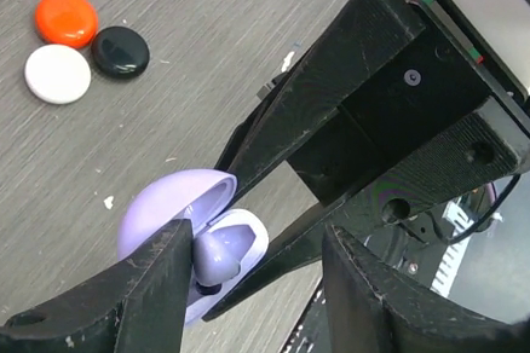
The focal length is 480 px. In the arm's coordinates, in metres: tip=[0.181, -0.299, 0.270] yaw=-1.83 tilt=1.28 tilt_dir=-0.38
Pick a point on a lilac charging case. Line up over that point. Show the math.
Lilac charging case: pixel (196, 195)
Going straight down, the gripper lands at: (241, 238)
Gap right in the picture ≈ -0.021 m
Gap up in the picture ≈ 0.008 m
Picture right, in the arm's axes = (cos(yaw), sin(yaw)) = (cos(-1.83), sin(-1.83)) = (-0.256, -0.967)
Picture up, in the arm's axes = (-sin(yaw), cos(yaw)) = (0.967, -0.256)
Move = gap right × picture right + gap up × picture up = -0.021 × (-0.256, -0.967) + 0.008 × (0.967, -0.256) = (0.013, 0.018) m
Goal = tip + move = (0.181, -0.299) + (0.013, 0.018) = (0.194, -0.281) m
Length of the move = √(0.013² + 0.018²) = 0.022 m
Lined up before moving (within 0.02 m)? 0.022 ≥ 0.02, so no
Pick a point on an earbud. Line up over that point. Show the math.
Earbud: pixel (215, 265)
Going straight down, the gripper lands at: (241, 238)
Gap right in the picture ≈ -0.010 m
Gap up in the picture ≈ -0.010 m
Picture right, in the arm's axes = (cos(yaw), sin(yaw)) = (cos(-1.83), sin(-1.83)) = (-0.256, -0.967)
Picture up, in the arm's axes = (-sin(yaw), cos(yaw)) = (0.967, -0.256)
Move = gap right × picture right + gap up × picture up = -0.010 × (-0.256, -0.967) + (-0.010) × (0.967, -0.256) = (-0.007, 0.012) m
Goal = tip + move = (0.181, -0.299) + (-0.007, 0.012) = (0.174, -0.287) m
Length of the move = √((-0.007)² + 0.012²) = 0.014 m
Lined up before moving (within 0.02 m)? 0.014 < 0.02, so yes
